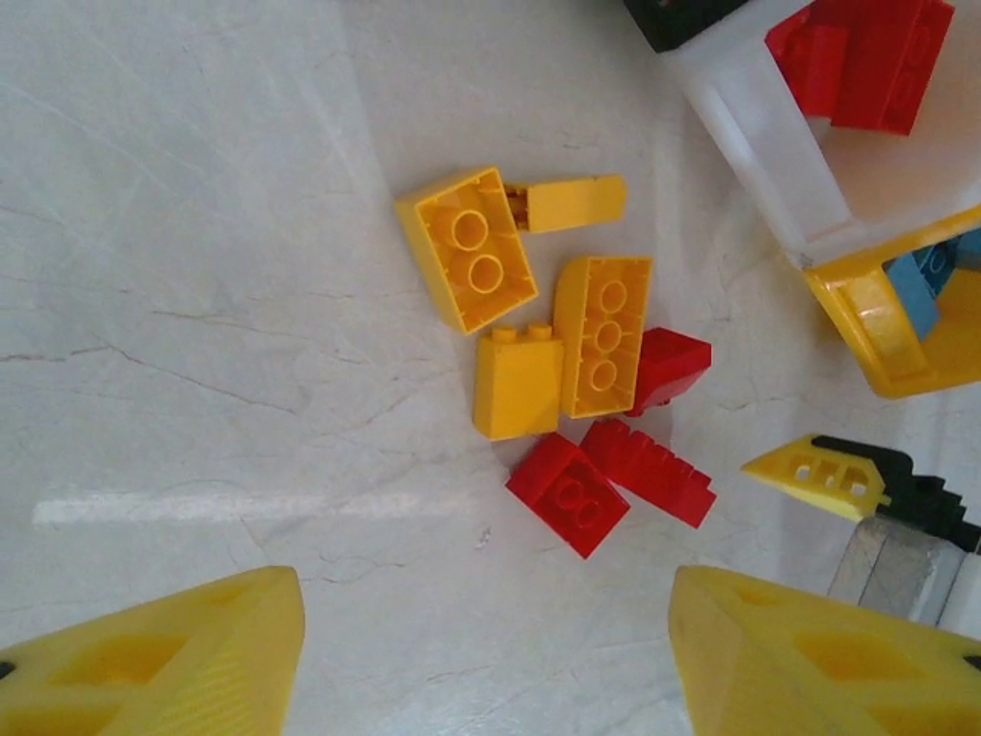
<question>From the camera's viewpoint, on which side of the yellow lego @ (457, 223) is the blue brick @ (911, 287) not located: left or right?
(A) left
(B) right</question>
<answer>A</answer>
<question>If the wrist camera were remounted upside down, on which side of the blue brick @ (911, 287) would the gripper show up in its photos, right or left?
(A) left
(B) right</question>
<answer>B</answer>
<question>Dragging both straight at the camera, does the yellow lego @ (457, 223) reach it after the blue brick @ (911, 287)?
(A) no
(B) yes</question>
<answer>A</answer>
